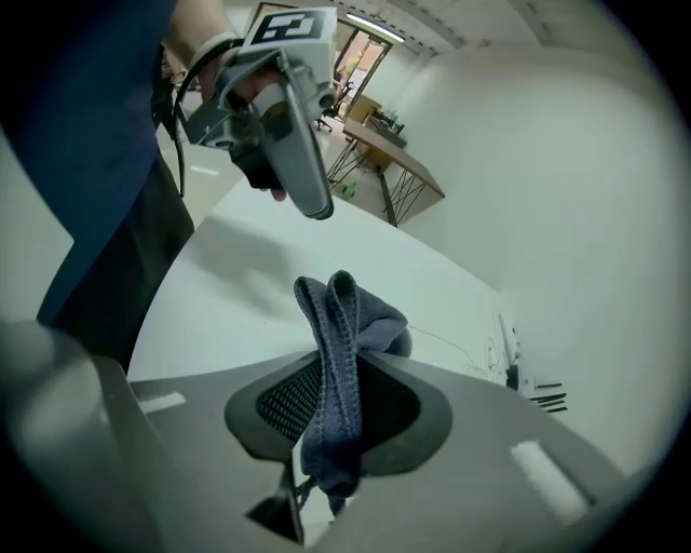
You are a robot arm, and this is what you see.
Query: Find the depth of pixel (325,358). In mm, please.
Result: 95 millimetres
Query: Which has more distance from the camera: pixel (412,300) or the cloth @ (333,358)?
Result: Pixel (412,300)
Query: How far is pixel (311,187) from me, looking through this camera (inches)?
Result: 4.3 inches
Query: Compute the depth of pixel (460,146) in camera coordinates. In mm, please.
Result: 1056 millimetres
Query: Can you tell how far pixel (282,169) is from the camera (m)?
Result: 0.100 metres
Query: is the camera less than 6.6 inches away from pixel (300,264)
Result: Nope
